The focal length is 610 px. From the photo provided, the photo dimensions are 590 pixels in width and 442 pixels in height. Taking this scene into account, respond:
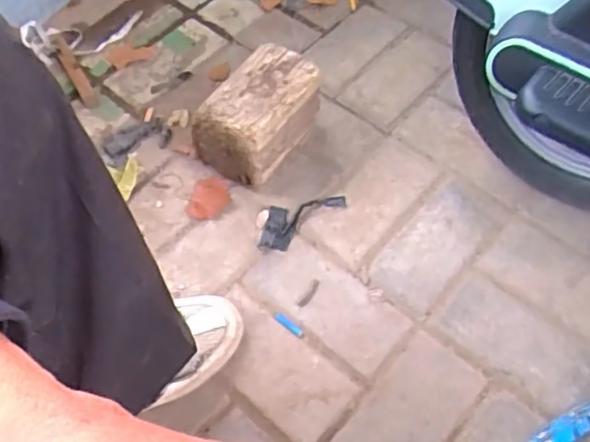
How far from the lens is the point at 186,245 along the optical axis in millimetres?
781

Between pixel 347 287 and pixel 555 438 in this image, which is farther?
pixel 347 287

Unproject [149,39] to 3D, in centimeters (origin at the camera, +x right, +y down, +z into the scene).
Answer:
(-24.2, -30.3, 101.2)

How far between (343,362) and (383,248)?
6.26 inches

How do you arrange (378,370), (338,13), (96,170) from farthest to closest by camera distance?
(338,13), (378,370), (96,170)

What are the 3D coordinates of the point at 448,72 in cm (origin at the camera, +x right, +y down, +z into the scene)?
(23.5, -22.7, 93.3)

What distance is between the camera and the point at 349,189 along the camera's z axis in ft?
2.685

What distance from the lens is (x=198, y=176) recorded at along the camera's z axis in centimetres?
83.3

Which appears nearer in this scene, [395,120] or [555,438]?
[555,438]

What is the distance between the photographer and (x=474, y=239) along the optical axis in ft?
2.530

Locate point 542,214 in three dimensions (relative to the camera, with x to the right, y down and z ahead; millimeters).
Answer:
(317, -9, 778)

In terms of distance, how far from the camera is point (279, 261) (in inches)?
30.14

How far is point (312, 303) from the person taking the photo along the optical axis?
72.7cm

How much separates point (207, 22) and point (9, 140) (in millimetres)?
784

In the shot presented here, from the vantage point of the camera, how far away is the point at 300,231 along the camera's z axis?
783mm

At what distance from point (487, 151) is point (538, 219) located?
13.0 centimetres

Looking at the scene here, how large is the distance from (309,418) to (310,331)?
0.097 m

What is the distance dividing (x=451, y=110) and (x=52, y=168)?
0.651 m

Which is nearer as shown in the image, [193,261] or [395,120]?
[193,261]

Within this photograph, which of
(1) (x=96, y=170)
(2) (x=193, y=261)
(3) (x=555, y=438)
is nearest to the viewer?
(3) (x=555, y=438)

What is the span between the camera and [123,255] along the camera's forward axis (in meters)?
0.454

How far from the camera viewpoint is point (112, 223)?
43.3 centimetres

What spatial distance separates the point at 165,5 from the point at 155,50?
0.123 m
